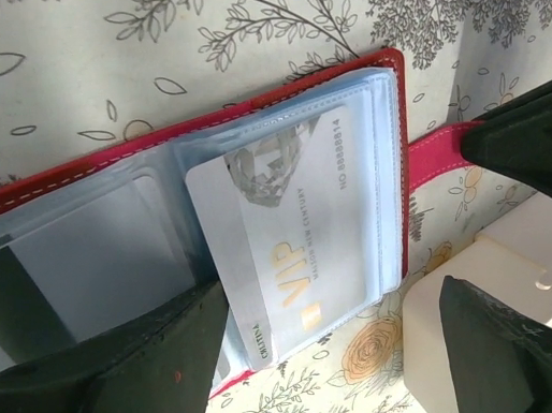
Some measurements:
Question: Is the wallet at 38,264 right of the gripper or left of it?
Answer: left

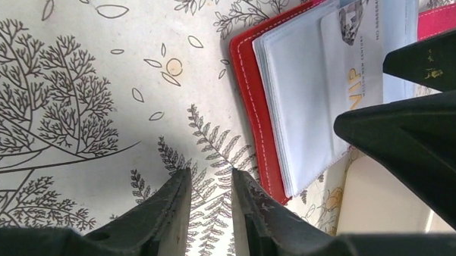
Question: Is the red card holder at 444,17 right of the gripper or left of it?
Answer: right

